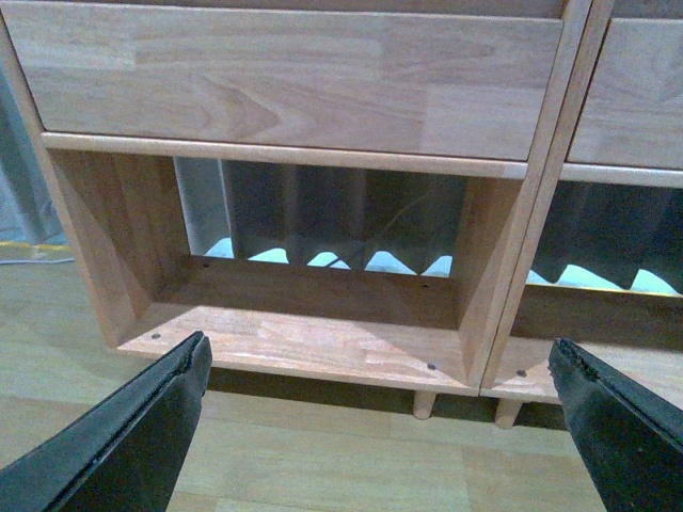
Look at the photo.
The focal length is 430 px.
Q1. How much is the distance from pixel [656, 388] to pixel [382, 168]?
1. 0.54 meters
2. 0.33 meters
3. 0.87 meters
A1. 1

Q2. Tell me the distance from the viewpoint to pixel [404, 463].
1. 0.98 meters
2. 0.66 meters
A2. 2

Q3. Report the depth value at pixel [361, 366].
1. 0.65 meters
2. 1.13 meters
3. 1.95 meters
4. 0.38 meters
A3. 1

Q4. Report the depth value at pixel [188, 329].
1. 0.71 meters
2. 1.48 meters
A4. 1

Q5. How far does pixel [376, 371] lie from the point of view of this shot?
1. 0.64 meters
2. 1.08 meters
A5. 1

Q6. Which one's further back, pixel [382, 168] or pixel [664, 284]?
1. pixel [382, 168]
2. pixel [664, 284]
A6. 2

Q7. Please report the distance between the lens and pixel [656, 388].
1. 0.07 meters
2. 0.30 meters
3. 0.62 meters
4. 0.14 meters
A7. 3

